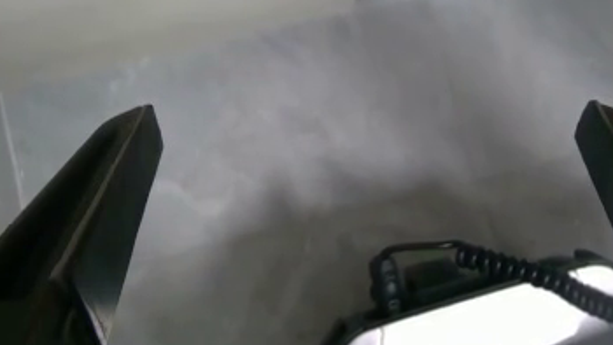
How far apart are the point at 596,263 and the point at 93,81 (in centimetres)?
59.4

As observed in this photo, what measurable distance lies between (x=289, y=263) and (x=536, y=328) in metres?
0.323

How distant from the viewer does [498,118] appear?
73.9cm

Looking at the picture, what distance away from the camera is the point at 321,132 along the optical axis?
2.382 feet

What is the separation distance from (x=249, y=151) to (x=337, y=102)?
0.128 metres

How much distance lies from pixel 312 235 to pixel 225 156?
148 mm

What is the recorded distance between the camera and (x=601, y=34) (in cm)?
74.9

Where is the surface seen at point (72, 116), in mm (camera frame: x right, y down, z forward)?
(-286, -69, 708)

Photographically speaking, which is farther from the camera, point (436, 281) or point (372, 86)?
point (372, 86)

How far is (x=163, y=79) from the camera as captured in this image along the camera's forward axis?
2.348 ft

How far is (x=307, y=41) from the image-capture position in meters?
0.729

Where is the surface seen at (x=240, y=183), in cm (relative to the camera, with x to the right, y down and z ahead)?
(-8.1, 1.3, 71.9)

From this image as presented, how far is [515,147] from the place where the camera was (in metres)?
0.739

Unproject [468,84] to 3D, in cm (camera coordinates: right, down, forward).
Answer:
(21.4, -11.5, 73.8)

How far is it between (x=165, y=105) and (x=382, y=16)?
0.301 metres

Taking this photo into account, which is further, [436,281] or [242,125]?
[242,125]

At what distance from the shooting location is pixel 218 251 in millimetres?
714

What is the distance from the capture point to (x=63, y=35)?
1.649ft

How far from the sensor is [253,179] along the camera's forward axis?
72.0 centimetres

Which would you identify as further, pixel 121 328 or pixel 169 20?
pixel 121 328

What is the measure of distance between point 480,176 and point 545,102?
134mm
